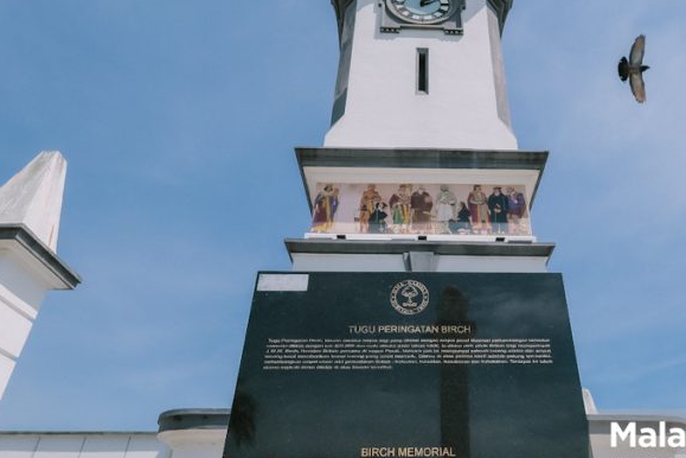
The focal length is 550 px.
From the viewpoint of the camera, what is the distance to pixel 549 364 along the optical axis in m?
5.20

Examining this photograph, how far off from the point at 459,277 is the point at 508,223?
3.18 m

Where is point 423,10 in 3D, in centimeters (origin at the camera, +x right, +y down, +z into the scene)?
(211, -549, 1391)

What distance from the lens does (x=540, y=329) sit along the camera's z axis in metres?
5.47

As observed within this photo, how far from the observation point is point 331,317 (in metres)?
5.84

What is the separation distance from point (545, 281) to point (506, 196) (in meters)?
3.49

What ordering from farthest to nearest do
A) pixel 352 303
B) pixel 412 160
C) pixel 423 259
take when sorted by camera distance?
pixel 412 160 → pixel 423 259 → pixel 352 303

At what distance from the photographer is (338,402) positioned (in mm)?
5229

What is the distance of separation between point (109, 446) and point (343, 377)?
18.6 m

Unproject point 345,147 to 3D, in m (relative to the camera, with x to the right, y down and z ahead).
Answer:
(0.10, -1.37, 9.50)

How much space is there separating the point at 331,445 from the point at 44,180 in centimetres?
475

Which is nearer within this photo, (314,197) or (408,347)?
(408,347)

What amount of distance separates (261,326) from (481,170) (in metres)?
5.00

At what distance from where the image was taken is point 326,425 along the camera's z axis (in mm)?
5104

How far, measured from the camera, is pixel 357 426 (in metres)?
5.06

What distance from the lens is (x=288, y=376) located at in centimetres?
546

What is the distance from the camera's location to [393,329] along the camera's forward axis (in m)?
5.67

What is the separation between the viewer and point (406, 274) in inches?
238

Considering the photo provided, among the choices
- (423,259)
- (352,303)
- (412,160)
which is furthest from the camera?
(412,160)

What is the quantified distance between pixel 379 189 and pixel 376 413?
4798mm

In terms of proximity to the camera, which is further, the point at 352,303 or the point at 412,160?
the point at 412,160

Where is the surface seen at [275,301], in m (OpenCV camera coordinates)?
(-0.68, 0.79, 6.03)

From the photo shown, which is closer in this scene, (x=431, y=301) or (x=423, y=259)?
(x=431, y=301)
